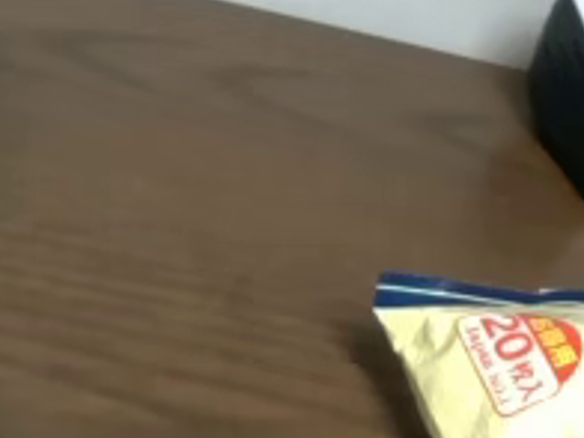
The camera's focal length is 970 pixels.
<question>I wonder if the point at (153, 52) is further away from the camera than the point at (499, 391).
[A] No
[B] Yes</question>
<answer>B</answer>
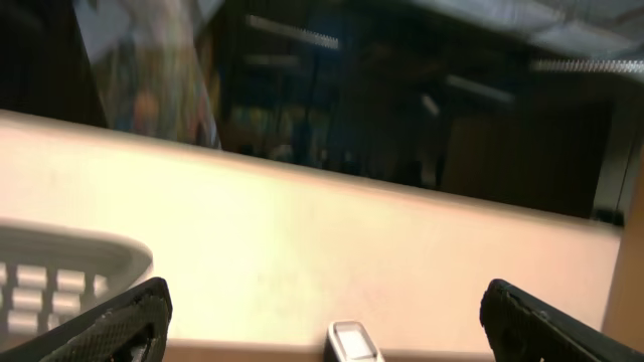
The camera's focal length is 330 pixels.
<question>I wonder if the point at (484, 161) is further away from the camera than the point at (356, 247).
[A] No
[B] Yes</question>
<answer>B</answer>
